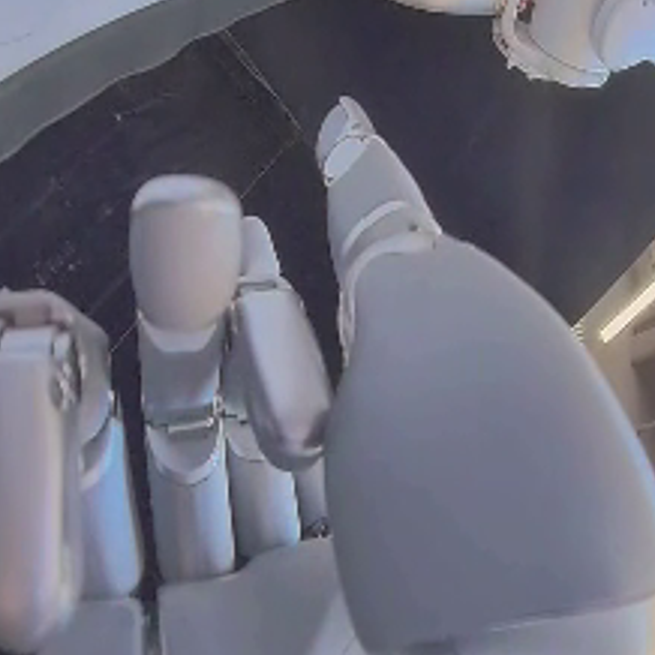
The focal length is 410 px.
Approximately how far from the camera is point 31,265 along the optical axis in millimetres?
616

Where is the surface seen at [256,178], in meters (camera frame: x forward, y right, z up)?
(0.870, -0.159, 0.262)

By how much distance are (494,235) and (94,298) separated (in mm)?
1032

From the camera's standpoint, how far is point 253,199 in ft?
2.789

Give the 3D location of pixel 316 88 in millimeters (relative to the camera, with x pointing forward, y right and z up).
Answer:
(984, -34, 496)

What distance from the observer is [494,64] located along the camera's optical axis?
89.4cm

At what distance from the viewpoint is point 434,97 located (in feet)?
3.166

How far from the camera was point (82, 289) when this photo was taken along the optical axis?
0.674 meters

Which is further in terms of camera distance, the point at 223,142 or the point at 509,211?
the point at 509,211

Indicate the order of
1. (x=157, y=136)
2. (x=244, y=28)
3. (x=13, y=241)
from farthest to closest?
(x=244, y=28) → (x=157, y=136) → (x=13, y=241)

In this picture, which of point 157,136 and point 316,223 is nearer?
point 157,136

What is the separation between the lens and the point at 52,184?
0.631 m

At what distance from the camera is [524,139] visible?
0.978 m

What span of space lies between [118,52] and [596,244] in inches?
50.46

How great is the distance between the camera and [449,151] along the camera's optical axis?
102.8cm

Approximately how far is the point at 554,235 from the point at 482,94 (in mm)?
415

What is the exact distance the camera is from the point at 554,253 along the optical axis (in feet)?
3.635

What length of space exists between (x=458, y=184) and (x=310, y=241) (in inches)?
17.81

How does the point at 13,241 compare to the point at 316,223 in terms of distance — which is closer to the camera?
the point at 13,241

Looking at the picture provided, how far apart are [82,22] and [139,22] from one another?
6.8 cm

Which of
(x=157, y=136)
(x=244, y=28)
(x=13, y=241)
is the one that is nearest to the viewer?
(x=13, y=241)

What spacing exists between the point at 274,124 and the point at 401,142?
0.345 metres

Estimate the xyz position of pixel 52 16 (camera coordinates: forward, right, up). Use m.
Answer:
(0.189, -0.174, 0.148)
